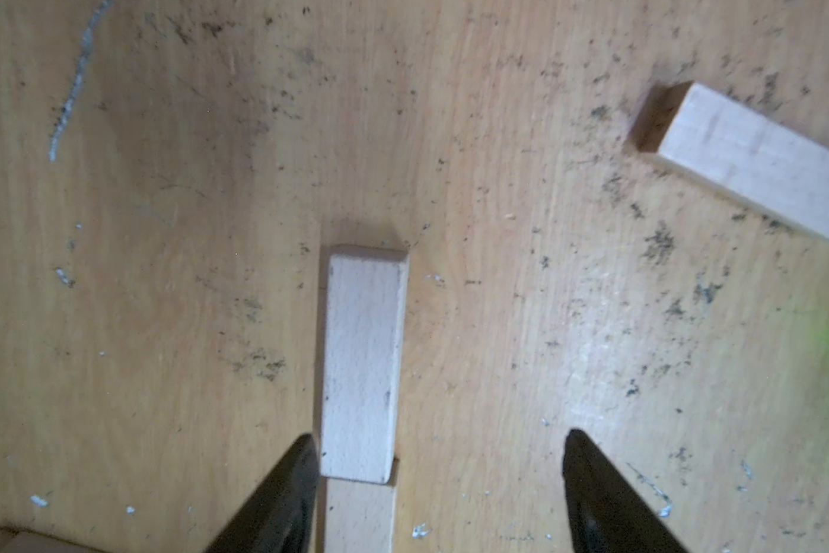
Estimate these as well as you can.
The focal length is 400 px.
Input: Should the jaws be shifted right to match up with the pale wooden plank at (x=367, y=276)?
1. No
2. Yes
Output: 1.
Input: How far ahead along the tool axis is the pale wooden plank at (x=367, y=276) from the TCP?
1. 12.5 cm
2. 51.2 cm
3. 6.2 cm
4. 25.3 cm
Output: 3.
